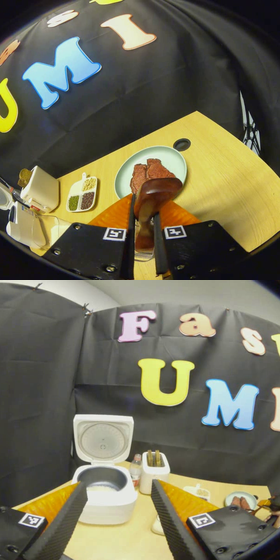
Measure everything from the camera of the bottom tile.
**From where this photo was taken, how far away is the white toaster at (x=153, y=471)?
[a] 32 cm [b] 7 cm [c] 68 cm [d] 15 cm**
[c]

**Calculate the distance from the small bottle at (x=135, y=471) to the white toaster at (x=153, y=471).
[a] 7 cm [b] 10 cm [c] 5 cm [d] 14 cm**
[b]

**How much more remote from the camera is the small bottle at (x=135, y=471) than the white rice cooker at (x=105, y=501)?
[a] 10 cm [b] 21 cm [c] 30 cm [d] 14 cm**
[c]

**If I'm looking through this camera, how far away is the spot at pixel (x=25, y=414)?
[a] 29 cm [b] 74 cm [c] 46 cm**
[b]

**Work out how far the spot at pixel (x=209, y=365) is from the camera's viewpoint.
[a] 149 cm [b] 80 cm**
[b]

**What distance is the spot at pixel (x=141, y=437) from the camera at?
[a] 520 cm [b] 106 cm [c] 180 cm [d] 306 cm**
[b]

